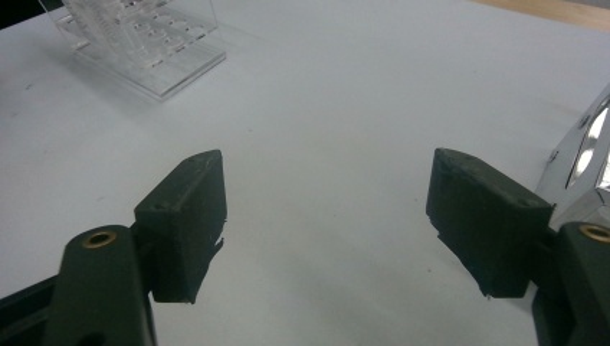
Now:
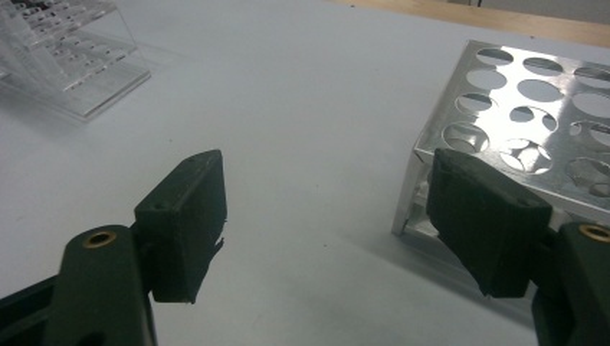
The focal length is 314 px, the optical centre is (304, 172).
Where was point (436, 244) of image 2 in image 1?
hidden
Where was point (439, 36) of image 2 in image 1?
[551, 38]
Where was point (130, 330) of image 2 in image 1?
on the gripper
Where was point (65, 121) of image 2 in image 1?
[140, 99]
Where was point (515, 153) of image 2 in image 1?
out of view
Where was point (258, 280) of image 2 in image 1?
[355, 305]
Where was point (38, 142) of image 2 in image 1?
[114, 118]
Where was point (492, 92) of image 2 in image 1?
out of view
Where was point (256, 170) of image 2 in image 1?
[346, 175]
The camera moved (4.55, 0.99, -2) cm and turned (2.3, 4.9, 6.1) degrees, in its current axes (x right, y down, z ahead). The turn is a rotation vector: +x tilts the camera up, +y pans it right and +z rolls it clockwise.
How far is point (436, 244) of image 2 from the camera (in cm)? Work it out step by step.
Same point in image 1: hidden, so can't triangulate
Estimated depth ≈ 18.1 cm
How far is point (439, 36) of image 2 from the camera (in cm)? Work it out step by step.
Same point in image 1: (551, 38)
Lens distortion: small
Without the rotation = (551, 38) rotated by (-2.3, -4.9, -6.1) degrees = (493, 38)
Shift in x = 493 - 439 = 54 px
Pixels from centre = 493 - 304 = 189 px
Depth = (focal length · move right - pixels from centre · move ahead) / shift = (314 · 4.55 - 189 · (-2)) / 54 = (1428.7 - (-378)) / 54 = 1806.7 / 54 = 33.5 cm
